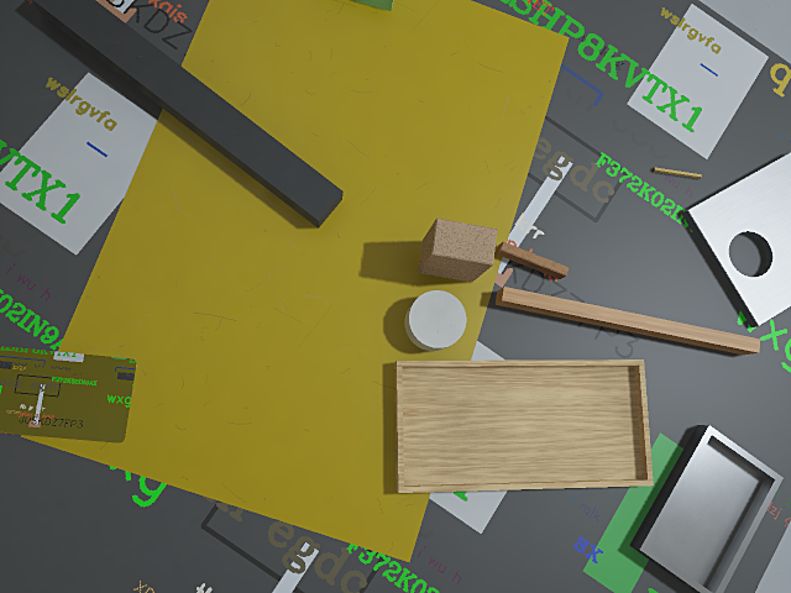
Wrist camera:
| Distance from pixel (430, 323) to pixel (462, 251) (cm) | 5.6 |
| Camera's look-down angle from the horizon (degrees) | 78 |
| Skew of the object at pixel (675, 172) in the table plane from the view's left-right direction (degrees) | 6 |
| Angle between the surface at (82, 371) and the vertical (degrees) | 90 |
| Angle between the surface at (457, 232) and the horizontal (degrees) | 0 |
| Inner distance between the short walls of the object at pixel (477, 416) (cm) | 16.6 |
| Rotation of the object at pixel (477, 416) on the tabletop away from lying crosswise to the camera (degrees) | 1 |
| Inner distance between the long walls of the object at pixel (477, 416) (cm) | 7.8 |
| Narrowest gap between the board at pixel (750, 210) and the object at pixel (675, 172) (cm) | 1.6 |
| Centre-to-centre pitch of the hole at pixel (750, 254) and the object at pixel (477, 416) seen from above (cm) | 21.5 |
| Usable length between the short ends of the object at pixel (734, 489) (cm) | 8.9 |
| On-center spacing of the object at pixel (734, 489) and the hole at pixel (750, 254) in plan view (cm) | 18.9 |
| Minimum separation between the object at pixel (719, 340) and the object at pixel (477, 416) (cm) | 2.0 |
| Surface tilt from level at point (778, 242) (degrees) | 0 |
